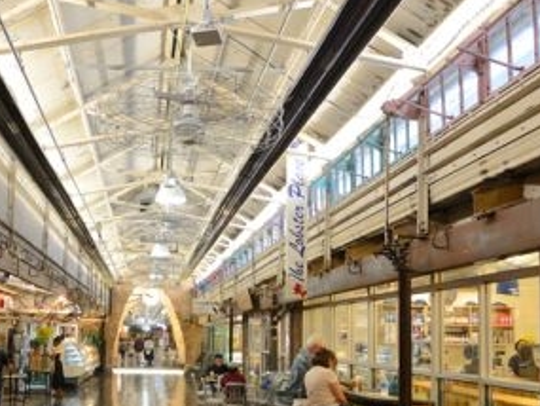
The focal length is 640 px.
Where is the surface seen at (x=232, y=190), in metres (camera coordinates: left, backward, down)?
(0.68, -10.72, -0.17)

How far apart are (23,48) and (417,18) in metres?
4.12

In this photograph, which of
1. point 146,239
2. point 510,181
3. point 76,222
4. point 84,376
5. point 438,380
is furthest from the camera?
point 146,239

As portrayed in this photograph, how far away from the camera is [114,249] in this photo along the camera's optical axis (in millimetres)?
23730

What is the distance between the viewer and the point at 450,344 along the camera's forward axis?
609 cm

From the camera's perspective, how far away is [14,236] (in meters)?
8.46

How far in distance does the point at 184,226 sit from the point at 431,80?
1379 cm

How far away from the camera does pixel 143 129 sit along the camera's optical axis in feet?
32.4

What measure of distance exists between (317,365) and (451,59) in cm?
338

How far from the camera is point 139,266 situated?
28816 millimetres

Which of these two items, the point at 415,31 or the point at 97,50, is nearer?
the point at 415,31

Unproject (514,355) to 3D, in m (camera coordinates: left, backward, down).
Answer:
(-1.83, -5.14, 1.19)

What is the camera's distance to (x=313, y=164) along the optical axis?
34.7 ft

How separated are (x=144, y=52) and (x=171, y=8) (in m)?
3.22

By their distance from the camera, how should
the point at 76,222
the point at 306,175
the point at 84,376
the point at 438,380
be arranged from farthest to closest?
the point at 84,376
the point at 76,222
the point at 306,175
the point at 438,380

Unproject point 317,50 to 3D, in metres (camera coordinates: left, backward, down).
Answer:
(-0.34, -5.55, -1.20)

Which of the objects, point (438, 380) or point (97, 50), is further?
point (97, 50)

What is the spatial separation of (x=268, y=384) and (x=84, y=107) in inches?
216

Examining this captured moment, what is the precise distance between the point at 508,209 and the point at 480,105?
116 centimetres

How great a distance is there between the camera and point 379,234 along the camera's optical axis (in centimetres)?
734

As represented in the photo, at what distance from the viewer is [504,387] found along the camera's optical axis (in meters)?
5.17

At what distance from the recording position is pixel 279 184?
14.0 meters

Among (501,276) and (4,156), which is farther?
(4,156)
